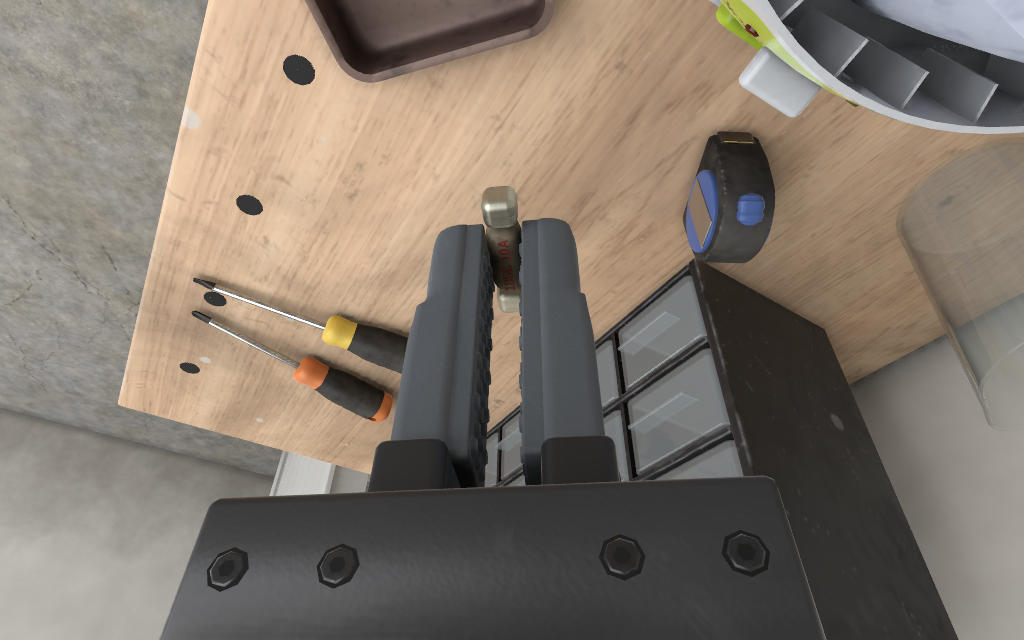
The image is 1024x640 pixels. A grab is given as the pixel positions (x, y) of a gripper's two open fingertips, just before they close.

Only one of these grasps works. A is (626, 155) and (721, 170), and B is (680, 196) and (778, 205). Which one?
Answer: B

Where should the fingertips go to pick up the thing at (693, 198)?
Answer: [[671, 204], [780, 213]]

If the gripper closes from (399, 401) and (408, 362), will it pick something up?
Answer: No

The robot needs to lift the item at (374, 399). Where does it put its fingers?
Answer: [[287, 374], [317, 343]]

